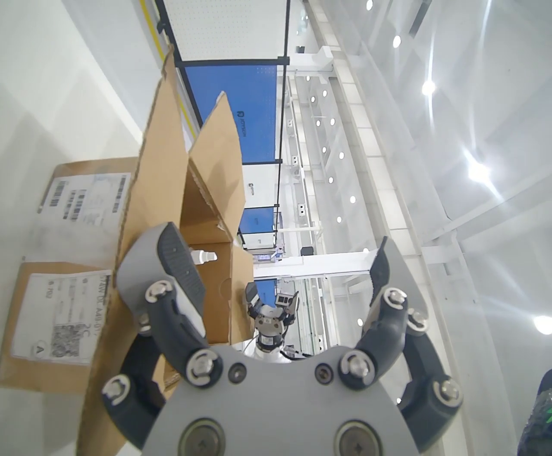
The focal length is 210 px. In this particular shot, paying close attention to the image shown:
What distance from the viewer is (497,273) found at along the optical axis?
4.117 m

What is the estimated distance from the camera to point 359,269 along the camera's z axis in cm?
636.1

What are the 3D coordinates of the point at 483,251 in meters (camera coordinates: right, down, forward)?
(4.582, 0.562, 4.430)

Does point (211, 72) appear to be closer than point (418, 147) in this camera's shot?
Yes

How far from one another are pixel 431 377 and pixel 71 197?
12.92 inches

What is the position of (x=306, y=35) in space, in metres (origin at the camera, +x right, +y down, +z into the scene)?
(0.982, -7.868, 8.039)

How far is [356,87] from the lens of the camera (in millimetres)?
7013

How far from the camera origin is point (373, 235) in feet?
21.920

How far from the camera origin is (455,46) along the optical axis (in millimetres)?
3957

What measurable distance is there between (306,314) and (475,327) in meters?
4.854

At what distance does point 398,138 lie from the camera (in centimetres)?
607.2

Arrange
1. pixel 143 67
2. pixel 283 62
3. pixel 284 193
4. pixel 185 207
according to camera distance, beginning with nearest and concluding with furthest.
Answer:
pixel 185 207
pixel 143 67
pixel 283 62
pixel 284 193

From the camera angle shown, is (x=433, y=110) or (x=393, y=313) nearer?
(x=393, y=313)

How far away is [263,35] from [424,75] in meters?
5.397

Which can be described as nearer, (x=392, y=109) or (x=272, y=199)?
(x=272, y=199)

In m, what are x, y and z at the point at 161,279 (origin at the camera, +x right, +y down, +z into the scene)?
(-0.049, 0.021, 0.082)

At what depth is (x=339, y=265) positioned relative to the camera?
21.138 feet

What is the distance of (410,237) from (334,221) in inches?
100.73

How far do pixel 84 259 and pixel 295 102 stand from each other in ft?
33.106

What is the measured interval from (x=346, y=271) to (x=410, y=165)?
3.632 meters

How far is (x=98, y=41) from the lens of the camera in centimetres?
98.6

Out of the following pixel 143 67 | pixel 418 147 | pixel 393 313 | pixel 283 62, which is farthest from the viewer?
pixel 418 147

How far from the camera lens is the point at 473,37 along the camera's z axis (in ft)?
11.504
